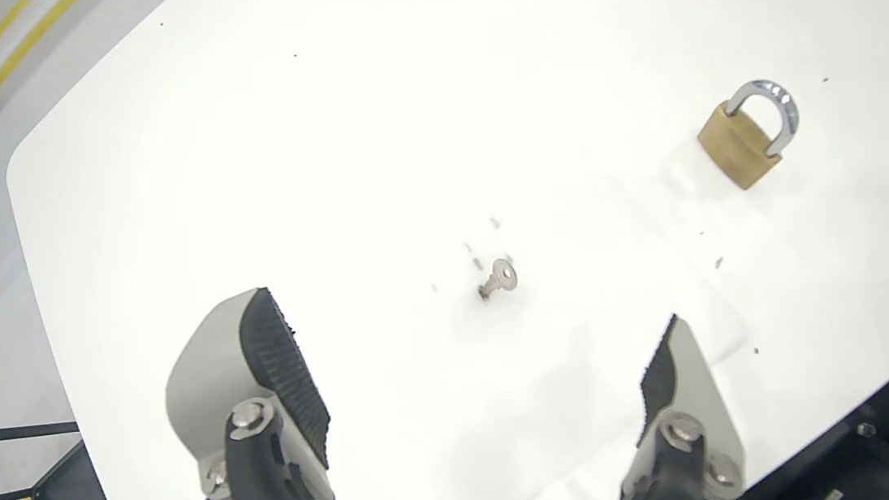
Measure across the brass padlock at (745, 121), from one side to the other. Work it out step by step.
Actual size ≈ 4.2 cm
Edge pixels: (726, 101), (780, 158)
Size in the image = √((780 - 726)² + (158 - 101)²) = 79 px
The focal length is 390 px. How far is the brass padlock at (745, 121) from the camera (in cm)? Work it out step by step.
Depth = focal length · actual size / size in the image = 390 · 4.2 / 79 = 20.7 cm
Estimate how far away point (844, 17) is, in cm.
23.4
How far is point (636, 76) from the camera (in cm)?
25.3
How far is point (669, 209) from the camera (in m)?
0.237
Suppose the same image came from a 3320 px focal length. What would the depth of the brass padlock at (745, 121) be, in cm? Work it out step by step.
Depth = focal length · actual size / size in the image = 3320 · 4.2 / 79 = 176.5 cm
